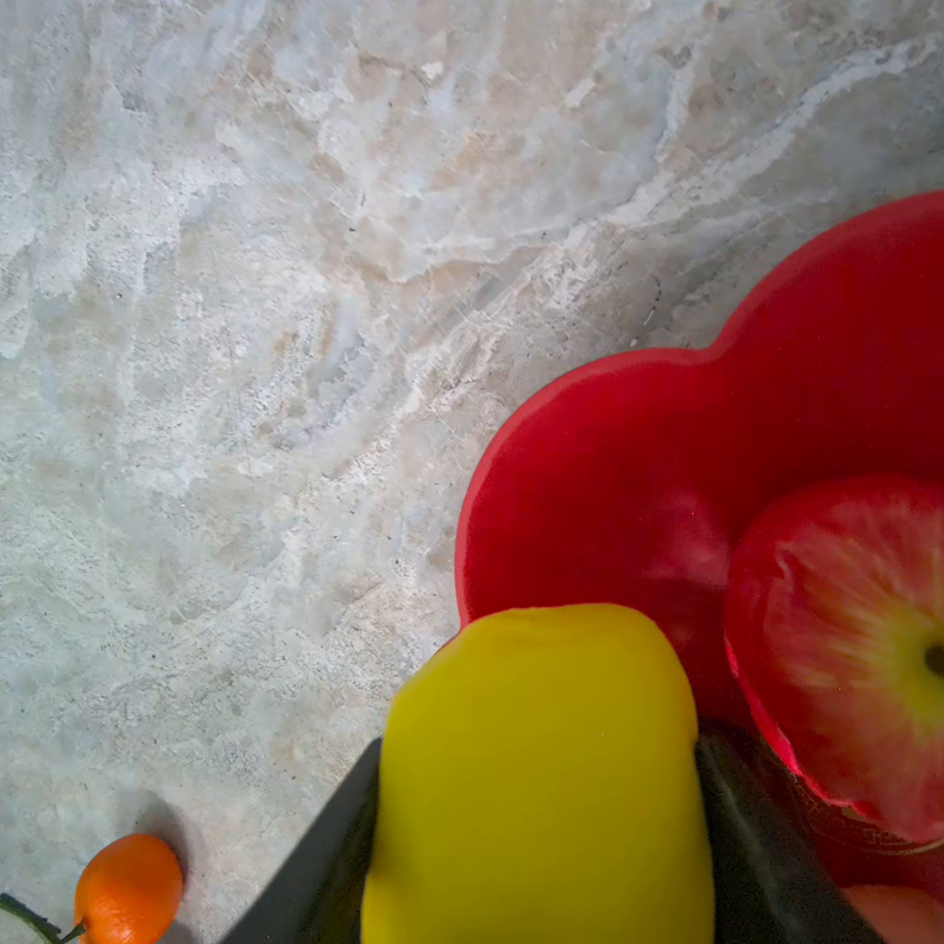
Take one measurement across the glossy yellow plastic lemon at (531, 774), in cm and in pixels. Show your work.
Actual size ≈ 4.9 cm
Edges: (380, 774), (696, 774)
Apparent size = 696 - 380 = 316 px
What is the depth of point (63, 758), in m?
0.259
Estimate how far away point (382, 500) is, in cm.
19.9
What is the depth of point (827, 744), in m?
0.095
